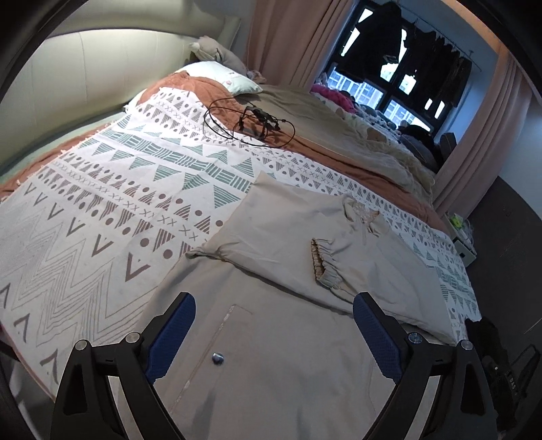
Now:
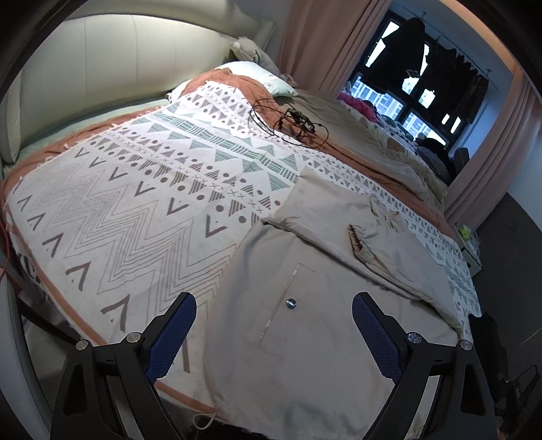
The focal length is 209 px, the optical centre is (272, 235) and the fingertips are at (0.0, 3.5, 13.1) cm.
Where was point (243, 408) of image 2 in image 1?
out of view
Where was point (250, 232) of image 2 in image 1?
[171, 271]
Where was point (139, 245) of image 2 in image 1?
[65, 294]
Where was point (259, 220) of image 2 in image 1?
[186, 253]
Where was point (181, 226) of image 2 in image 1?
[101, 270]
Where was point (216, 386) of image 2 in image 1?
out of view
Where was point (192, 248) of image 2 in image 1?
[111, 295]
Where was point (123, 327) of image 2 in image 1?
[56, 380]
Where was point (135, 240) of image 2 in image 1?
[62, 288]
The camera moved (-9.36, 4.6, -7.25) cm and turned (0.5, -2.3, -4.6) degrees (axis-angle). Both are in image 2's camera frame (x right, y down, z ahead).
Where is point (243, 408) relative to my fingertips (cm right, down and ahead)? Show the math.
In image 1: out of view, so can't triangulate
Depth ≈ 15.8 cm
Right of the camera ≈ -2.9 cm
Down from the camera ≈ 17.6 cm
From the fingertips = (right, down, depth) - fingertips = (-2.9, 17.6, 15.8) - (0.0, 3.5, 13.1) = (-2.9, 14.1, 2.7) cm
Between the fingers? no
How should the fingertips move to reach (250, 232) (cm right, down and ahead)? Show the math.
In image 1: (171, 271)
Lens distortion: too large to triangulate
Depth ≈ 32.8 cm
Right of the camera = (x - centre x) · depth / focal length = (250 - 272) · 32.8 / 209 = -3.5 cm
Down from the camera = (y - centre y) · depth / focal length = (232 - 235) · 32.8 / 209 = -0.5 cm
From the fingertips = (right, down, depth) - fingertips = (-3.5, -0.5, 32.8) - (0.0, 3.5, 13.1) = (-3.5, -4.0, 19.7) cm
Between the fingers? no
